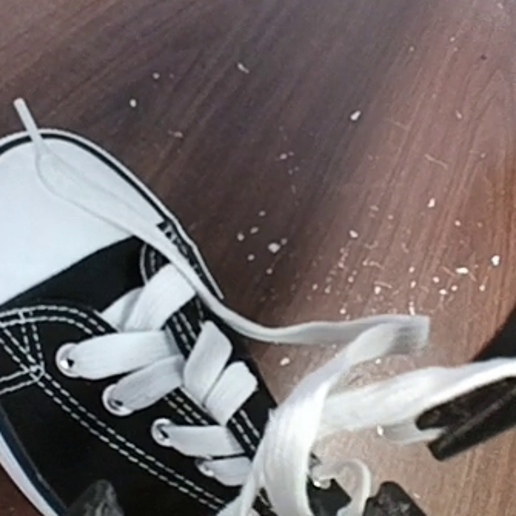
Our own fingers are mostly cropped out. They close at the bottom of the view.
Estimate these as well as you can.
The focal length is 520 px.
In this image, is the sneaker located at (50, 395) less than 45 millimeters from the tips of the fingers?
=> no
